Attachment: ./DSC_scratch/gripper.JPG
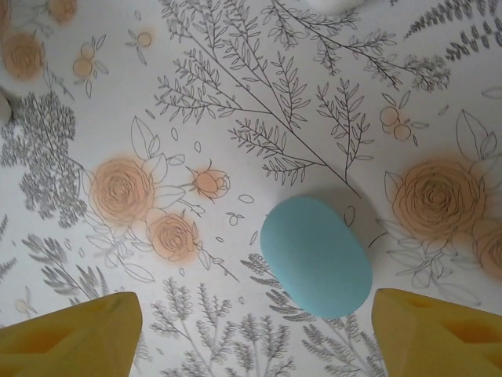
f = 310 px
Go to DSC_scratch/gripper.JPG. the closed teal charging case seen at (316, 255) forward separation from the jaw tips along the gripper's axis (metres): 0.043
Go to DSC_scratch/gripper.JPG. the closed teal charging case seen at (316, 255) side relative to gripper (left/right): right
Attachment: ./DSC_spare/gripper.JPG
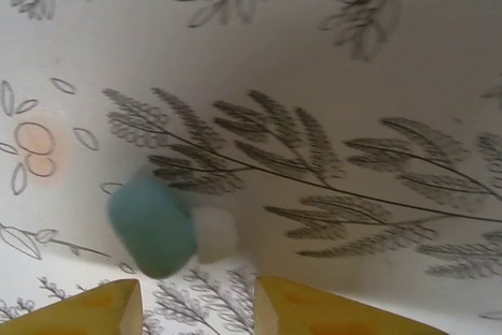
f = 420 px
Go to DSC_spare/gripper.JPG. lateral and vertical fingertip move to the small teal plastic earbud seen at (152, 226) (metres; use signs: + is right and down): -0.010, -0.015
